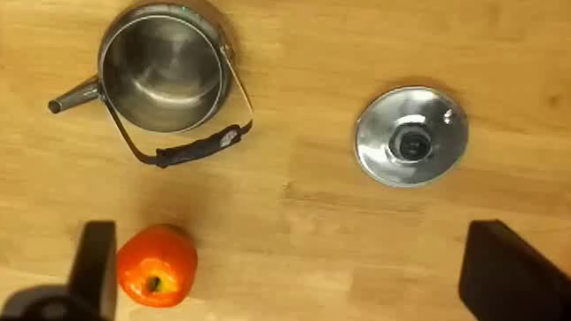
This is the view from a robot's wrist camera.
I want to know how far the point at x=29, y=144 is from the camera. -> About 618 mm
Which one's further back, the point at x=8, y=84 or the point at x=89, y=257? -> The point at x=8, y=84
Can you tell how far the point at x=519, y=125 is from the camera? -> About 601 mm
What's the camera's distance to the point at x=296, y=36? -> About 571 mm
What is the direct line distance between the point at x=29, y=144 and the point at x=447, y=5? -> About 401 mm
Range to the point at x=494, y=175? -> About 624 mm
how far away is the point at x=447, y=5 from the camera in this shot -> About 558 mm
